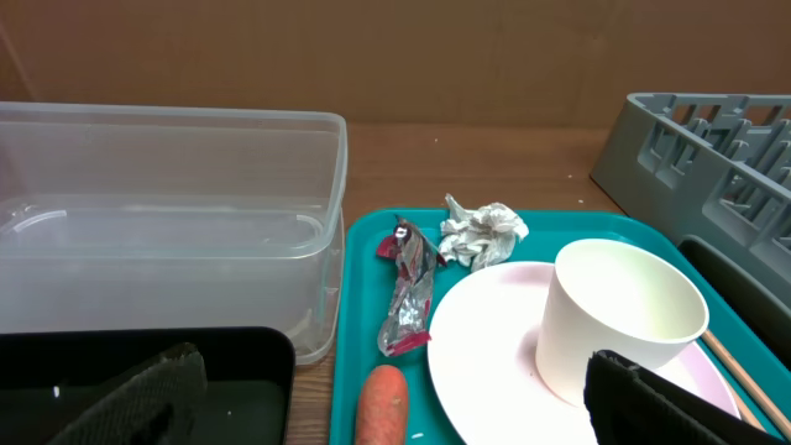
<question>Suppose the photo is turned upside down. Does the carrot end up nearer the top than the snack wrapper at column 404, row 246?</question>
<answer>Yes</answer>
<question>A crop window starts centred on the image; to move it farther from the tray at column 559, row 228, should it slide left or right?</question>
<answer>Left</answer>
